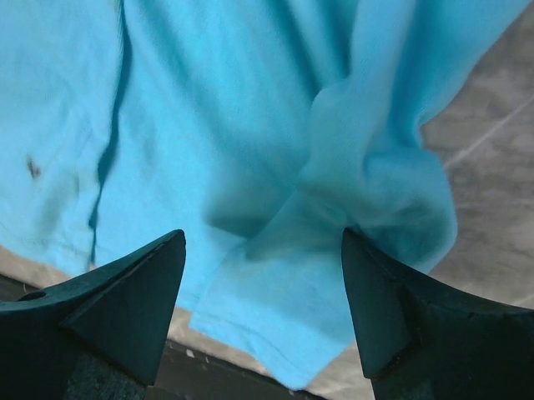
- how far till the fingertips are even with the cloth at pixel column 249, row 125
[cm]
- About 2.7 centimeters.
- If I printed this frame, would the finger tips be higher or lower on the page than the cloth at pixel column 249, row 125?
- Lower.
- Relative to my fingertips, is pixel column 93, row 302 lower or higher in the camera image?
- Lower.
